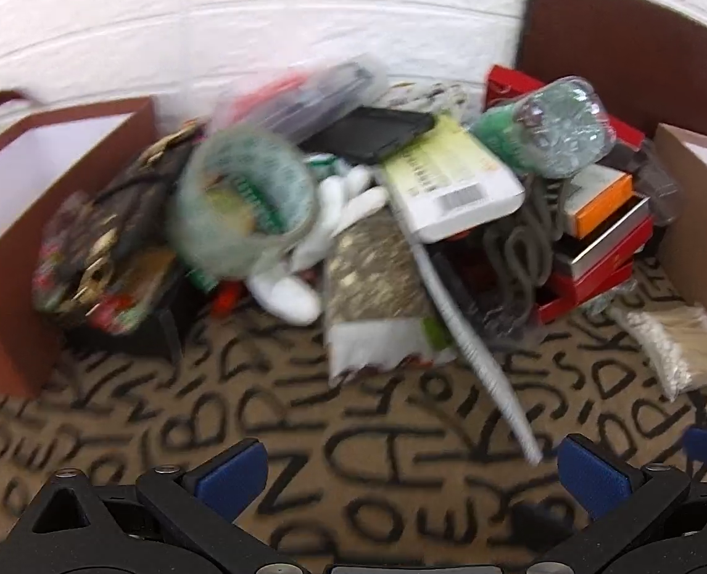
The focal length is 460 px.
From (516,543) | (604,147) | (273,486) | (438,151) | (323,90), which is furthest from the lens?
(323,90)

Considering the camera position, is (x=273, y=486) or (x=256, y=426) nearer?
(x=273, y=486)

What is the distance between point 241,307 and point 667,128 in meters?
0.438

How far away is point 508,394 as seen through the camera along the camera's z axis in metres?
0.266

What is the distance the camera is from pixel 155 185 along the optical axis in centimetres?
25.7

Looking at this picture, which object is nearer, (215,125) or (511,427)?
(511,427)

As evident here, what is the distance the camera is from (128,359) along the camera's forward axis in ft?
0.946

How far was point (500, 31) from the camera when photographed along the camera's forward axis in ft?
1.235

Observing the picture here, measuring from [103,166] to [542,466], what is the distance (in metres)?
0.380

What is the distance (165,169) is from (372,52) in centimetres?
24.1

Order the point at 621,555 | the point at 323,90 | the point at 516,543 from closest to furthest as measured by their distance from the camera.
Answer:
the point at 621,555 → the point at 516,543 → the point at 323,90

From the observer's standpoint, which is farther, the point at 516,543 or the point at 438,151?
the point at 438,151

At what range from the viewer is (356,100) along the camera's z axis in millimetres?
373

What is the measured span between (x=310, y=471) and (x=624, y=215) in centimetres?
27.2

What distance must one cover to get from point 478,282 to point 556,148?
0.106m

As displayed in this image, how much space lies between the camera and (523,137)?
0.255 metres

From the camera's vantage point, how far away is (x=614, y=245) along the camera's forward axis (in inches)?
11.38

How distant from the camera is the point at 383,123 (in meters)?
0.335

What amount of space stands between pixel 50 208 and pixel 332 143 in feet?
0.694

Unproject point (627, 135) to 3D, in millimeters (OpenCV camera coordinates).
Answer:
(210, -126, 305)

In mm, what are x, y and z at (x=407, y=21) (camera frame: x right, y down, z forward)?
(42, -251, 379)

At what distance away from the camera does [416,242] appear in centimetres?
25.7

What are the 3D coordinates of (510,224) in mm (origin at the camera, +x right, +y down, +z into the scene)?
(99, -42, 282)
